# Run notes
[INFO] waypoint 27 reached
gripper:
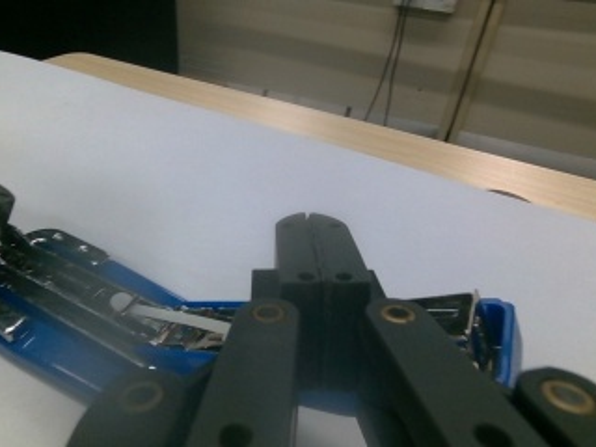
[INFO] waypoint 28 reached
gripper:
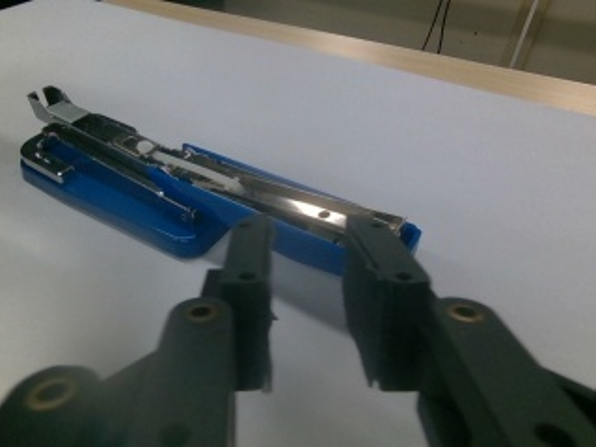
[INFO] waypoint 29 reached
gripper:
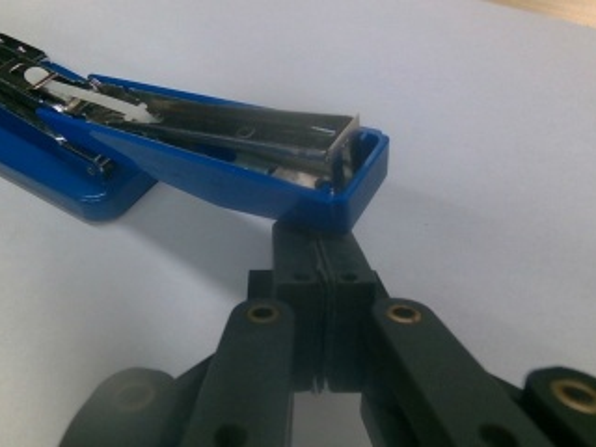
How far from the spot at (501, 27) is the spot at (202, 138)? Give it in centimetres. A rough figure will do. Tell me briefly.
20cm

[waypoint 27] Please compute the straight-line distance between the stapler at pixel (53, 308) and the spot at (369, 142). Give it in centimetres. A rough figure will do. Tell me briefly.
Around 29cm, point to point.

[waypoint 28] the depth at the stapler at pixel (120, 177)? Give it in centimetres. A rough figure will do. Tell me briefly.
The depth is 19cm.

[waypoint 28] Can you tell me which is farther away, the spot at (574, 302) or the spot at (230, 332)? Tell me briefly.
The spot at (574, 302), it's more distant.

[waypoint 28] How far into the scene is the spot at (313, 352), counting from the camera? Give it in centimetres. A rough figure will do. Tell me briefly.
Maybe 15cm.

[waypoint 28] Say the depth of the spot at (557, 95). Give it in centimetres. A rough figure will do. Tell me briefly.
About 33cm from the camera.

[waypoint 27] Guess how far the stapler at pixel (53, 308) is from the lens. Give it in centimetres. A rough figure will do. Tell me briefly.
Maybe 15cm.

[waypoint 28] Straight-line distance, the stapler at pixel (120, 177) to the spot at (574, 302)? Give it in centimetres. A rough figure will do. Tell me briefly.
Roughly 20cm.

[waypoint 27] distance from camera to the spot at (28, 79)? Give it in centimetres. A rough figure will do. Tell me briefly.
About 38cm from the camera.

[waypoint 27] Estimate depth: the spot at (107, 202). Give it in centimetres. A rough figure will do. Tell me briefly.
24cm.

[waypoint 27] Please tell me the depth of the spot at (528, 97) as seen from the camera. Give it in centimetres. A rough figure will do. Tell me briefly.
122cm from the camera.

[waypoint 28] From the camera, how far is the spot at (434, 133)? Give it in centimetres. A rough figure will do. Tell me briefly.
It's 25cm away.

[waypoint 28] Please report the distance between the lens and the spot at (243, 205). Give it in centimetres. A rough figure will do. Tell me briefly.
16cm from the camera.

